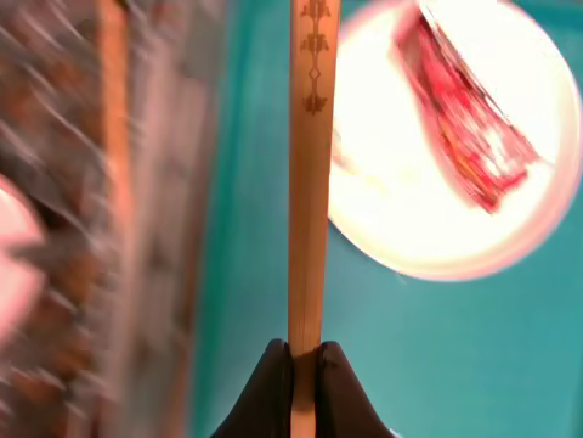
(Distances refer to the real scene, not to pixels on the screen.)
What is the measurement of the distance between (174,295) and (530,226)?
0.244 m

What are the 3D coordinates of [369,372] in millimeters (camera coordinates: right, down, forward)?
(56, 111, 281)

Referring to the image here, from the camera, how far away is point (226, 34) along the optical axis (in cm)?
24.7

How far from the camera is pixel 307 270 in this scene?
3.12 inches

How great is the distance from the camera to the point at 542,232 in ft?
0.858

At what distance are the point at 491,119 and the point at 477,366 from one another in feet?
0.577

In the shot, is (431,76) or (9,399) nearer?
(431,76)

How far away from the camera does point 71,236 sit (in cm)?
25.6

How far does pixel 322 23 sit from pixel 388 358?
0.263 meters

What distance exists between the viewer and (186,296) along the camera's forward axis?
0.261m

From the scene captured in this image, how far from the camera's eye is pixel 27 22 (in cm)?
24.9

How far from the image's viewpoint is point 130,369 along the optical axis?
0.263 m

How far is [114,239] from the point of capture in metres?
0.258

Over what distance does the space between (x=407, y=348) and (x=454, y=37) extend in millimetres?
217

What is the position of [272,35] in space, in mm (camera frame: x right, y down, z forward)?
(-12, -122, 264)

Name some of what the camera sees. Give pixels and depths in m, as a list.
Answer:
- stick [307,183]: 0.072 m

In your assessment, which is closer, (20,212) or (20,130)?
(20,212)
